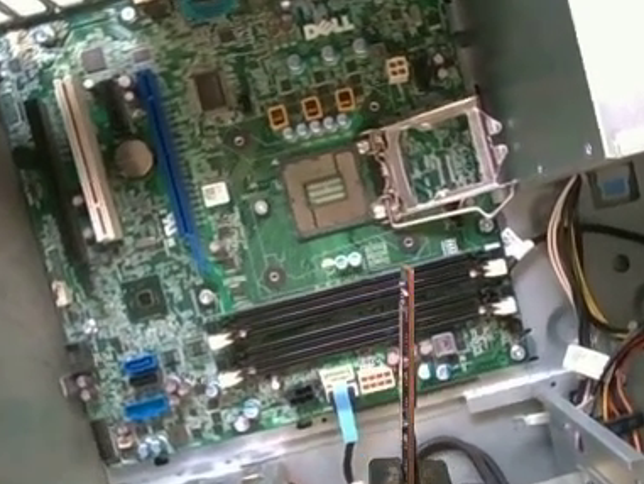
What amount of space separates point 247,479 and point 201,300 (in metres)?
0.10

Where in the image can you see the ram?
[406, 378]

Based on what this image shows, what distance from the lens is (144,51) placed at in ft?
1.21

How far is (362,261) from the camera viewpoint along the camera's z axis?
363 millimetres

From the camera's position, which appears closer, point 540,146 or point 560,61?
point 560,61

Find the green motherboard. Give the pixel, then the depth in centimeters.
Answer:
[240,225], 36.6 centimeters

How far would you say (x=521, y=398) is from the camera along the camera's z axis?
361 mm

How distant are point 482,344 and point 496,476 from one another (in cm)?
7.6

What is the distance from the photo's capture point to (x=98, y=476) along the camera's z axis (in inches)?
14.23

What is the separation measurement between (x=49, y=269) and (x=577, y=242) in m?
0.29

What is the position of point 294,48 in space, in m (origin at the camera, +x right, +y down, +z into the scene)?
(-0.014, -0.102, 0.365)

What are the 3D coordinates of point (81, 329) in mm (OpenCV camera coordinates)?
(-131, 48, 369)

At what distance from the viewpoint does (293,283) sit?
1.196 ft

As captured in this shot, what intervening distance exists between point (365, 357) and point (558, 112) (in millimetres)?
169

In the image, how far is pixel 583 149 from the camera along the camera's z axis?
0.23 meters

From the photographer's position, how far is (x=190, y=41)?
368 millimetres

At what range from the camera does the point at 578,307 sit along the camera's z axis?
1.163 ft

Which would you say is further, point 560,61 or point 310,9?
point 310,9

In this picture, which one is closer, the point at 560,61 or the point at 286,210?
the point at 560,61
